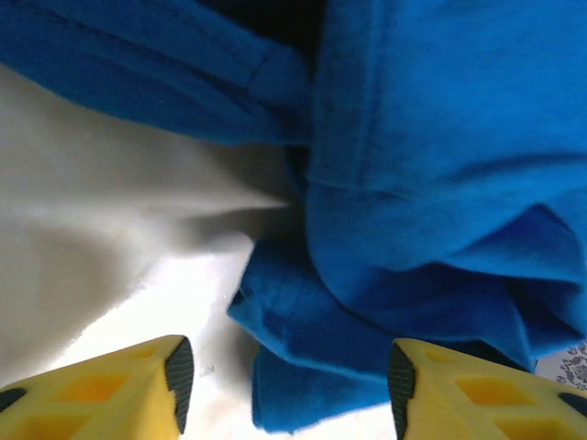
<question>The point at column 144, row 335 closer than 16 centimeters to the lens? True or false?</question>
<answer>True.</answer>
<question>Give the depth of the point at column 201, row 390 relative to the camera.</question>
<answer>13.2 centimeters.</answer>
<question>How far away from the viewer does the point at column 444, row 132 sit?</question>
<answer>7.2 centimeters.</answer>
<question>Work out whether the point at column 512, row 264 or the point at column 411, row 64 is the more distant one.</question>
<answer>The point at column 512, row 264.</answer>
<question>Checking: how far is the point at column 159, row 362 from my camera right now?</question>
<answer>7.5 centimeters.</answer>
